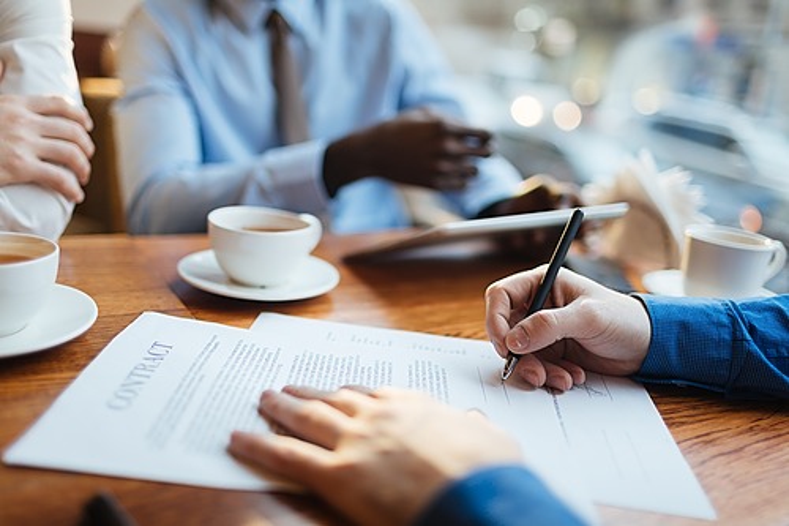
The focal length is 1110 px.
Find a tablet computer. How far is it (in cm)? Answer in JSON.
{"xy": [488, 228], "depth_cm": 100.7}
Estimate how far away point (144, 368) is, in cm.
76.0
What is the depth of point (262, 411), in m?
0.72
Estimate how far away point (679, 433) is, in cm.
77.2
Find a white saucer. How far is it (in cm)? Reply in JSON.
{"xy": [283, 293], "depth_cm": 92.6}
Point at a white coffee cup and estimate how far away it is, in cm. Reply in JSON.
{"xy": [262, 242], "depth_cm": 91.2}
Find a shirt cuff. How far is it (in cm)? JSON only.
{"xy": [688, 341], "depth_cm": 83.4}
